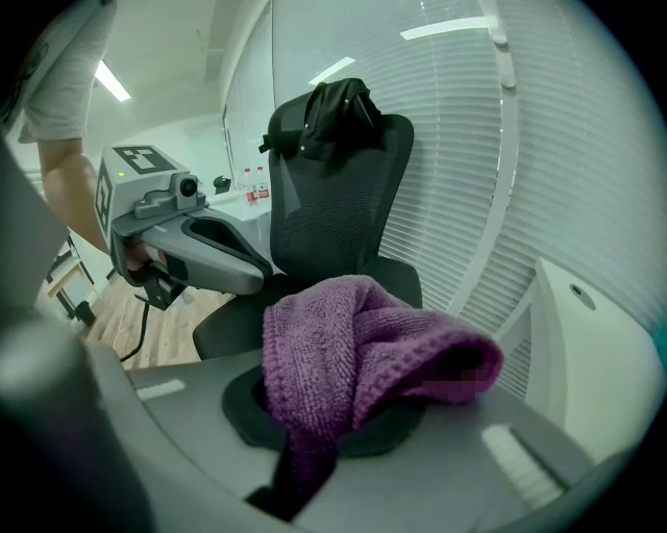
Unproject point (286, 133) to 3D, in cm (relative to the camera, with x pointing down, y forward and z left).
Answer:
(-41.6, 42.7, 14.0)

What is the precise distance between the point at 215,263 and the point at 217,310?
577 mm

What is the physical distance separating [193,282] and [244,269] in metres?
0.039

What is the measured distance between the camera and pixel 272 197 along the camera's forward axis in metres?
0.587

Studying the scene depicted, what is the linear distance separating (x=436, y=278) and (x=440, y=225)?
0.168 metres

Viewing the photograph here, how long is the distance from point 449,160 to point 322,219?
0.395 meters

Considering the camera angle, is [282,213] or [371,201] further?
[282,213]

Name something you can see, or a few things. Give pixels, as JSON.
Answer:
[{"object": "cloth", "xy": [355, 353]}, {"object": "dark jacket", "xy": [334, 109]}]

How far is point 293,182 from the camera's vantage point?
52.4 centimetres

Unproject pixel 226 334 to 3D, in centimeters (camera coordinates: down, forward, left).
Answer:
(23.9, 42.3, 32.5)

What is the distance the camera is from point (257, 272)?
105 mm

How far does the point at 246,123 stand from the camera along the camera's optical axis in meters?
1.294

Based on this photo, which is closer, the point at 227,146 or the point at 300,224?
the point at 300,224

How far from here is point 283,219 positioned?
57.9 centimetres

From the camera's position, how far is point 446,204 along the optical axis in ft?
1.133

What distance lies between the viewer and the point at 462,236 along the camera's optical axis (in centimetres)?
33.8

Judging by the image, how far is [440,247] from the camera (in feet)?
1.309

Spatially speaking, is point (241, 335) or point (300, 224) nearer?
point (241, 335)
